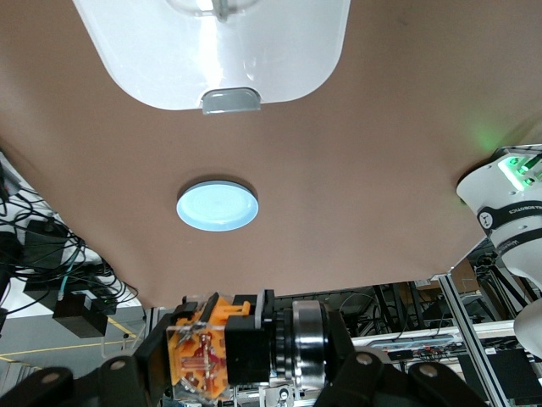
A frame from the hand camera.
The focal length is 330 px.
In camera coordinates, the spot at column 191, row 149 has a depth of 62.0 centimetres.
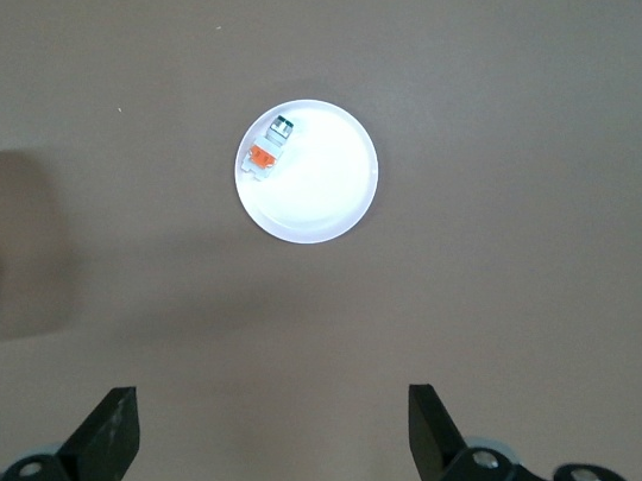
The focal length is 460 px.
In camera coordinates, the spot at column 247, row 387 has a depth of 65.4 centimetres.
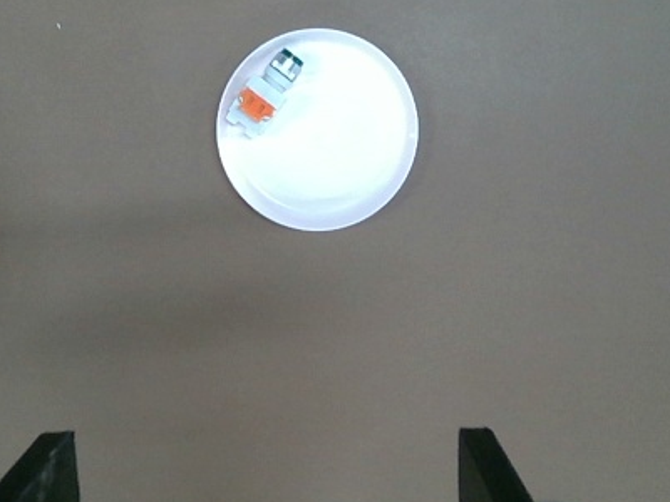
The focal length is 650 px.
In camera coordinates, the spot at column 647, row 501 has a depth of 68.9 centimetres.
